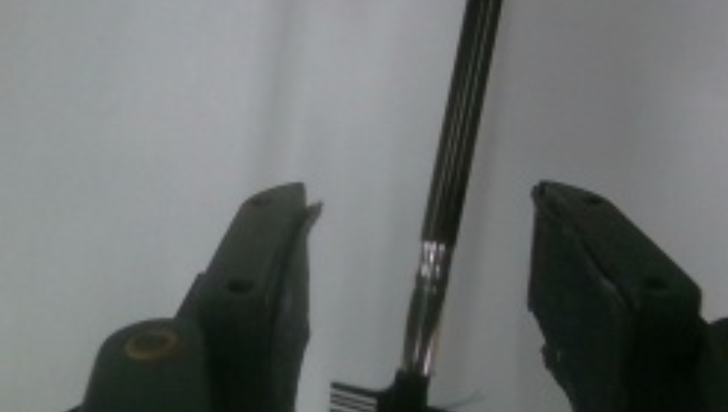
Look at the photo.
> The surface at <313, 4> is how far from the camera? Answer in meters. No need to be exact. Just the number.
0.17
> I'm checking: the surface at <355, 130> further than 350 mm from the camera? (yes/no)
No.
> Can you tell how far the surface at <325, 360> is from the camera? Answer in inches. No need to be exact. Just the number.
6
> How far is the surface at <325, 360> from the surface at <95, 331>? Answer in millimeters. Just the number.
56
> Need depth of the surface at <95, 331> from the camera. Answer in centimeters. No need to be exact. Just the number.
16
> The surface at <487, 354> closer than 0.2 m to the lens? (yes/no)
Yes.
